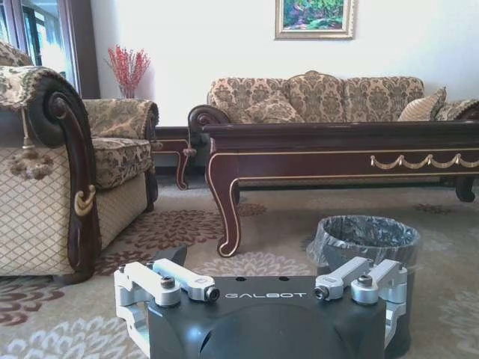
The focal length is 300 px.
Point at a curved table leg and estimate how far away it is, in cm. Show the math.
Pixel: (221, 179)
Opposite edges: (219, 158), (230, 256)
Apparent span = √((230 - 219)² + (256 - 158)²) = 99 px
Real span ≈ 38.7 cm
Distance from the camera = focal length · real span / apparent span = 300 · 38.7 / 99 = 117.3 cm
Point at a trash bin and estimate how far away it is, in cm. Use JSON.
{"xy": [363, 231], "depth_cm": 76.5}
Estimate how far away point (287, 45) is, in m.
2.96
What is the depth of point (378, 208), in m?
1.76
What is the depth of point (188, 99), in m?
3.04
